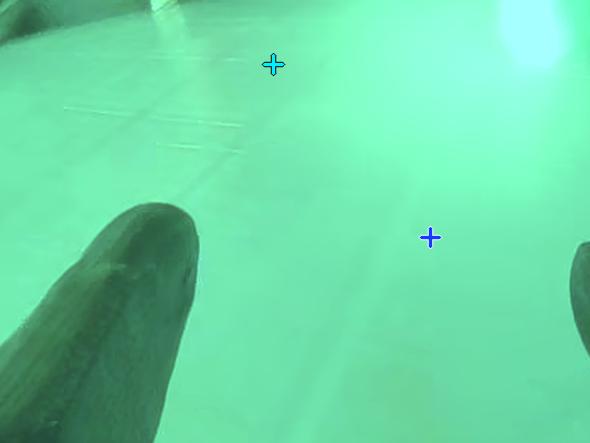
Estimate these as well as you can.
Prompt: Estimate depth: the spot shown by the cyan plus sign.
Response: 46.5 cm

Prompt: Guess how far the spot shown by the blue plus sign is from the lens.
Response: 23.4 cm

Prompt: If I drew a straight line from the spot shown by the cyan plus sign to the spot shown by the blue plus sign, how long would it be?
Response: 27.5 cm

